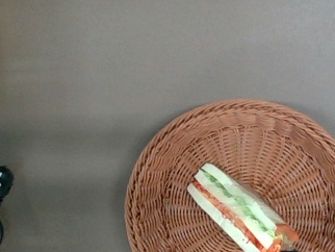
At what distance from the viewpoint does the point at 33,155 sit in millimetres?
592

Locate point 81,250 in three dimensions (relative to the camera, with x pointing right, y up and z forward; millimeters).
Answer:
(-122, -179, 599)

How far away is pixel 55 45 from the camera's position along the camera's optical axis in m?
0.561

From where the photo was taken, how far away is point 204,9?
0.513m

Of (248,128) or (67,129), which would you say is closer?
(248,128)

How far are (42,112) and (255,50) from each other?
30.2cm

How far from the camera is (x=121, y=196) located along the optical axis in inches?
22.58

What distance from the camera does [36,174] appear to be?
595mm

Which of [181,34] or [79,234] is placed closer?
[181,34]

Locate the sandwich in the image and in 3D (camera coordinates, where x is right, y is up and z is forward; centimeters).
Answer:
(241,224), at (8.2, -10.7, 43.4)

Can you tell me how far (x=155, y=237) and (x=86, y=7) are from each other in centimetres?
31.7

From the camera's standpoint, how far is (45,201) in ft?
1.965

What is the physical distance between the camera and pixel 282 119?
0.462 metres

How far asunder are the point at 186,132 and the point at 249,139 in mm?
82

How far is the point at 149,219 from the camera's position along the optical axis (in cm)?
53.4

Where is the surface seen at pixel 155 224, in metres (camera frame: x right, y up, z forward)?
(-0.015, -0.131, 0.543)

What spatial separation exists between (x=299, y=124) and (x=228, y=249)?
200 mm

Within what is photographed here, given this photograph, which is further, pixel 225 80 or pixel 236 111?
pixel 225 80
